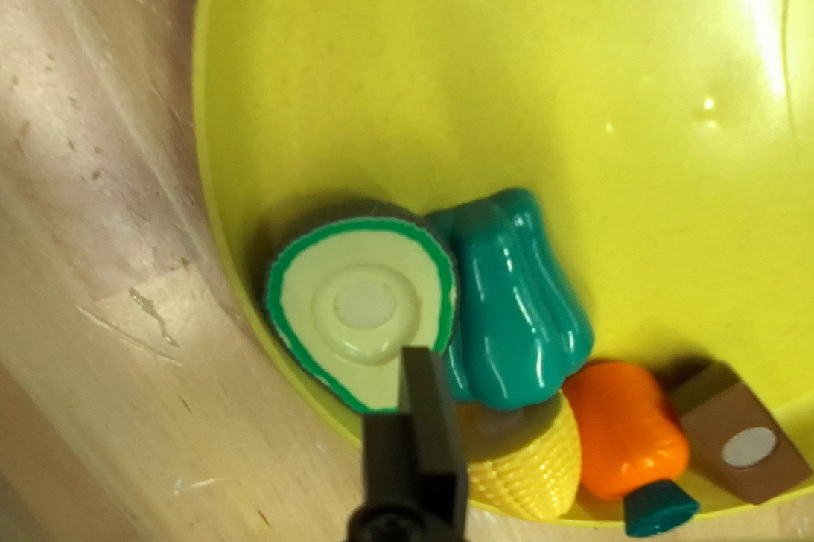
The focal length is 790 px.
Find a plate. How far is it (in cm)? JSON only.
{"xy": [768, 128], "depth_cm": 20.3}
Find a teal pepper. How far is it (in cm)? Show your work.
Position in the image: (520, 346)
Edge pixels: (476, 200), (534, 404)
Apparent size = sqrt((534 - 476)**2 + (404 - 200)**2) = 212 px
Real size ~ 5.7 cm
Depth = focal length * real size / apparent size = 790 * 5.7 / 212 = 21.2 cm
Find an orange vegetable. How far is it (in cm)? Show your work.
Position in the image: (634, 444)
Edge pixels: (614, 361), (639, 488)
Apparent size = sqrt((639 - 614)**2 + (488 - 361)**2) = 129 px
Real size ~ 3.8 cm
Depth = focal length * real size / apparent size = 790 * 3.8 / 129 = 23.3 cm
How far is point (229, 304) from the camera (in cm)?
22.7
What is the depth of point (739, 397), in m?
0.221
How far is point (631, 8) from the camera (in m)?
0.185
